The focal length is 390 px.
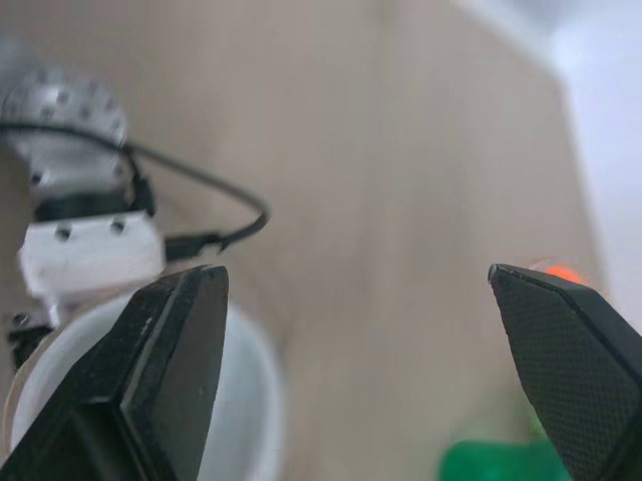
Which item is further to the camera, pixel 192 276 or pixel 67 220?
pixel 67 220

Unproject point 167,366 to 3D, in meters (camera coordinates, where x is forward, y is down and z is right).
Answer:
(0.061, 0.019, -0.024)

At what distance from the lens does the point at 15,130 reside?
18.7cm

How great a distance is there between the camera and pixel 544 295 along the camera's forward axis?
7.9 centimetres

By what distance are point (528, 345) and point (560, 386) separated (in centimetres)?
1.2

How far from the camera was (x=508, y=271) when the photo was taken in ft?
0.31

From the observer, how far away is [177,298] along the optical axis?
7.2cm

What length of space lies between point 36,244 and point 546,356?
17.1 centimetres

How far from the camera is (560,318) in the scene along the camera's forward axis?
0.07 m

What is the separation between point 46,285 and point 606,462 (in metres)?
0.17

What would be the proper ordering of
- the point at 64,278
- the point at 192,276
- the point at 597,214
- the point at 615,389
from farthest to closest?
the point at 597,214 > the point at 64,278 > the point at 192,276 > the point at 615,389

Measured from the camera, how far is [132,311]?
0.07m

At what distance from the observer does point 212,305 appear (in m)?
0.09

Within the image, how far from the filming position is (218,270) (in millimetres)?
99

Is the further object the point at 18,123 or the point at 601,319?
the point at 18,123

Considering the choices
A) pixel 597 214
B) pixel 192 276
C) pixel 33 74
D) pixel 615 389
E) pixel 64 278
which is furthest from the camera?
pixel 597 214

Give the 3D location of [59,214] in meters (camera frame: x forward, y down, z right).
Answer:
(0.188, -0.012, -0.125)

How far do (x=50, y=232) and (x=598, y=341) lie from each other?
0.589 feet

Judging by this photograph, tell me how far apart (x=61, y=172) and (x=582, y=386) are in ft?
0.72

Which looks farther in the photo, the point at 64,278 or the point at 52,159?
the point at 52,159

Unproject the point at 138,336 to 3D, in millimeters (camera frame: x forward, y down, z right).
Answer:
(63, 15, -29)

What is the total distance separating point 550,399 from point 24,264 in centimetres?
17.0

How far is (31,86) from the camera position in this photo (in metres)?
0.19
